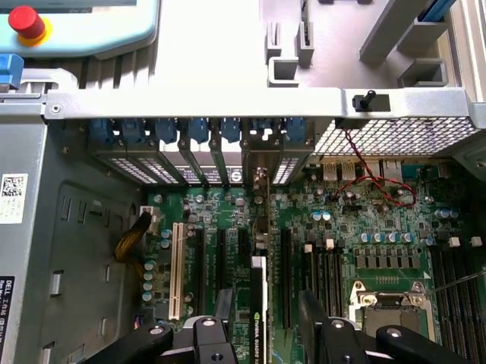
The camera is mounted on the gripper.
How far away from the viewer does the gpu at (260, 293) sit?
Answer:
206 mm
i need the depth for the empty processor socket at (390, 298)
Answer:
275 mm
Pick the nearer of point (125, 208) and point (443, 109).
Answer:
point (443, 109)
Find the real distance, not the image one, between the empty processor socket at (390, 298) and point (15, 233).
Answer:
293 mm
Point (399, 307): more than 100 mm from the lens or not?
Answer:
yes
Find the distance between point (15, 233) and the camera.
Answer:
147 mm
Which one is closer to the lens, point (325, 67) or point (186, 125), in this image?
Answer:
point (186, 125)
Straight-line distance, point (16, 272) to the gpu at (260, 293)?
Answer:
140 mm
